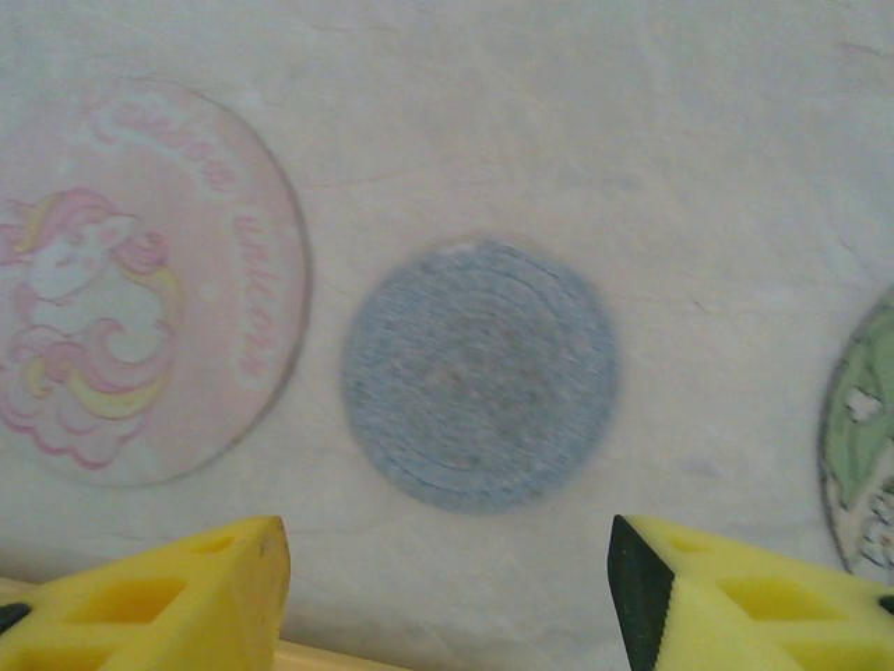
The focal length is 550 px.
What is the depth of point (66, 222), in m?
0.249
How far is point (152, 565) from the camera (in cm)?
7.3
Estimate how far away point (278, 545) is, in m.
0.090
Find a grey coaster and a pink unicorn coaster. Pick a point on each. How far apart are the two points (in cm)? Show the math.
Grey coaster: pixel (478, 372), depth ≈ 21.2 cm
Pink unicorn coaster: pixel (133, 280), depth ≈ 24.3 cm
Difference across the image ≈ 15.6 cm
Depth difference = 24.3 − 21.2 = 3.1 cm
Distance = √(difference across the image² + depth difference²) = √(15.6² + 3.1²) = 15.9 cm
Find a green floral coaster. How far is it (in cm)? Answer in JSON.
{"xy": [859, 463], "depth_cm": 19.2}
